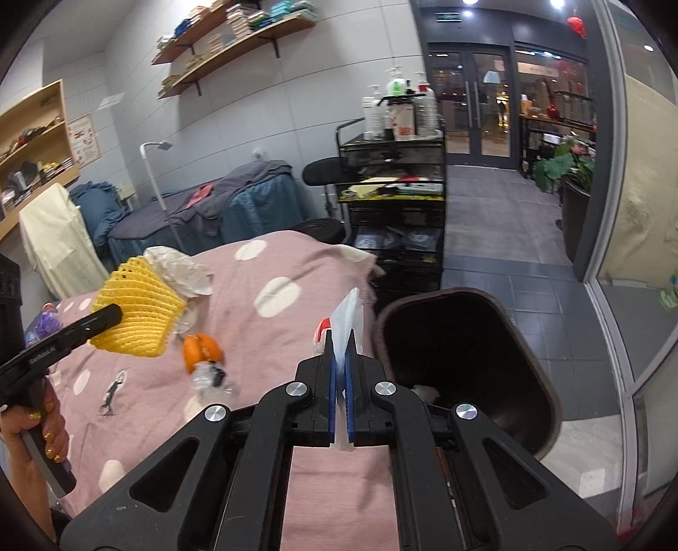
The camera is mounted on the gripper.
Q1. How far does the camera sit from pixel (302, 411) in metres? Number only.
A1. 0.07

Q2. How much distance separates the camera from pixel (272, 276) in metres? Number only.
A2. 0.40

Q3. Estimate the camera's range to pixel (539, 321). [metres] Number only.
A3. 0.99

